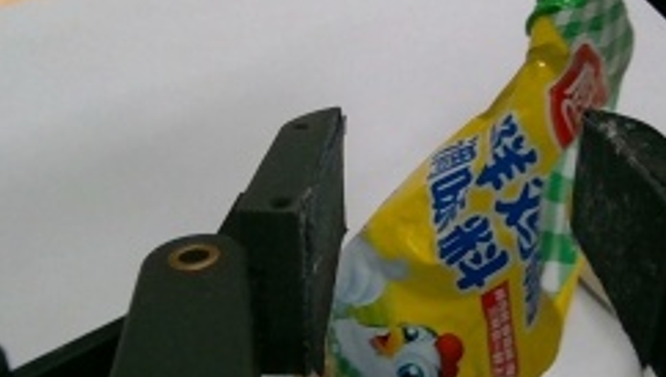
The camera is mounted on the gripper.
Estimate depth: the point at [34, 15].
Maybe 0.329 metres.
the depth at the point at [345, 9]?
The depth is 0.412 metres.
Give a pixel on a yellow pouch, and its distance along the optical axis in metres.
[466, 273], 0.196 metres
